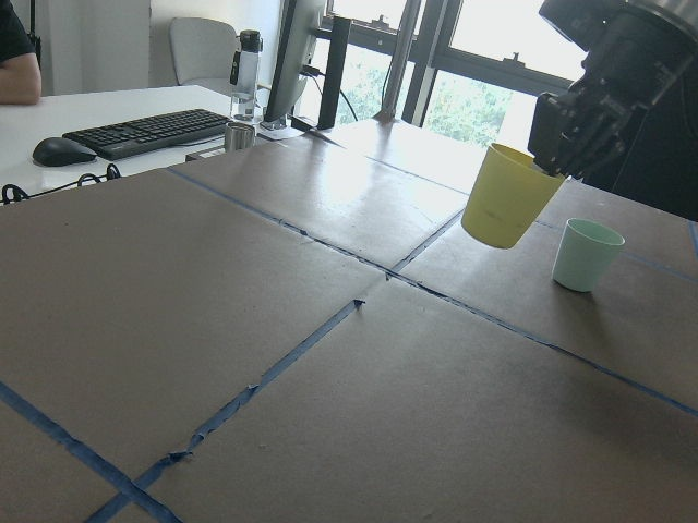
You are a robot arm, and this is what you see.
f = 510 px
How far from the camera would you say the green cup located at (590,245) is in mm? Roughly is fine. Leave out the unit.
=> 659
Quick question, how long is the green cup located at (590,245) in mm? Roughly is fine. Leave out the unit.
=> 98
